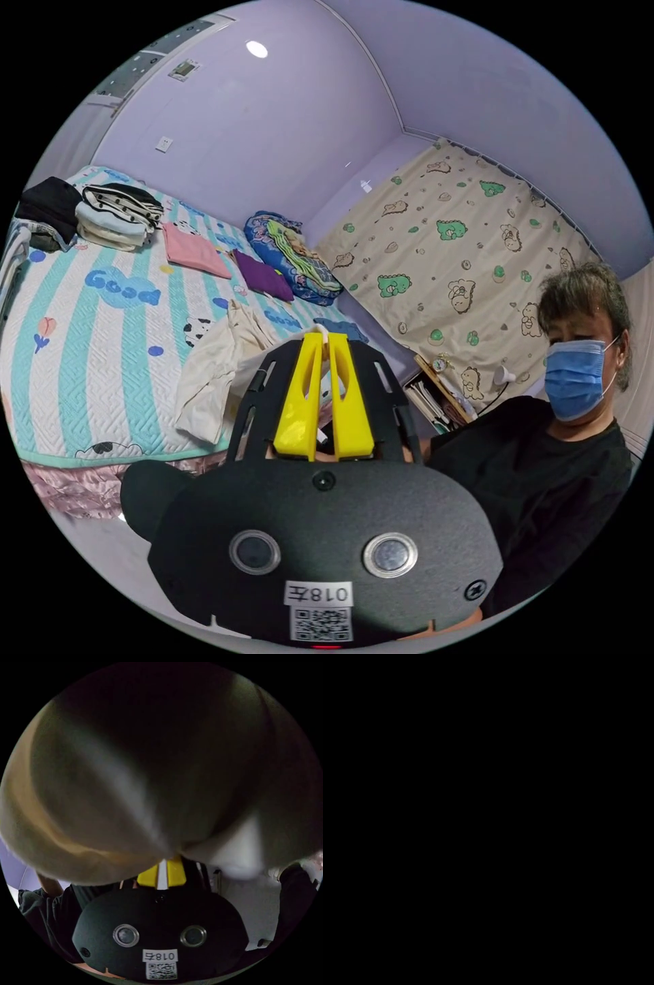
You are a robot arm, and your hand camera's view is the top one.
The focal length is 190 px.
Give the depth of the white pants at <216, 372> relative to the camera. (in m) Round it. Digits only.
0.6
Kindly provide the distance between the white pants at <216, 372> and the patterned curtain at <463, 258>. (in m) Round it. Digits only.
2.1
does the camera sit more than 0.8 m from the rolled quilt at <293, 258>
yes
